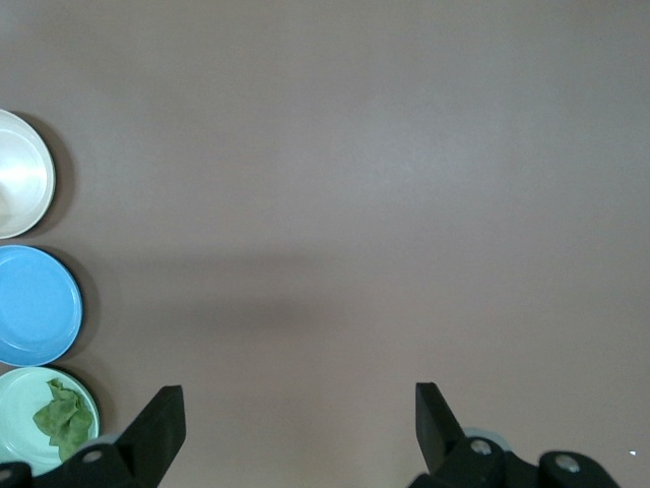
How much distance separates the camera from the lettuce @ (64, 418)? Reply in plain English. The depth is 25.2 inches.
Give me the depth of the surface at (409, 440). Reply in plain English. Around 25.4 inches.
What's the length of the vector from the lettuce @ (64, 418) to the surface at (212, 450)? Reply in plain English. They're about 9.7 inches apart.
Checking: how far is the surface at (212, 450) from my camera right now? Reply in plain English. Around 26.1 inches.
Less than 17 inches between the lens and the surface at (321, 157)? Return a boolean. false
depth of the surface at (129, 409)
Reply in plain English. It's about 26.0 inches away.
Is distance camera to the surface at (413, 355) smaller than 10 inches? Return a boolean. false
